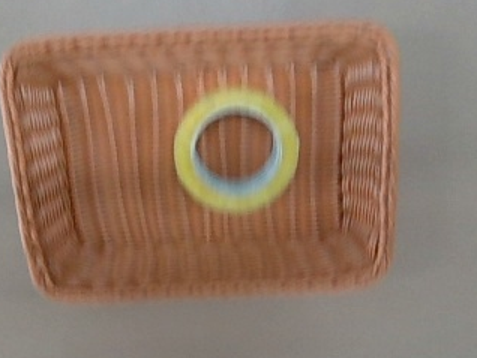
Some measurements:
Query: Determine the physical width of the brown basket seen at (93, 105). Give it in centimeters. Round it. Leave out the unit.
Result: 24
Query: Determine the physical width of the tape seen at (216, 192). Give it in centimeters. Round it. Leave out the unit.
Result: 12
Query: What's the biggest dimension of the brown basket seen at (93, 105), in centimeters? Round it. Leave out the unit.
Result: 34
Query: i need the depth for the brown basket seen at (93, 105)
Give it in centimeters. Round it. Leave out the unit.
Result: 56
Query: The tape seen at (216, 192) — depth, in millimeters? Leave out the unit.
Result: 565
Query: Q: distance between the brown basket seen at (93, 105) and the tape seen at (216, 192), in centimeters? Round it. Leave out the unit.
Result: 14
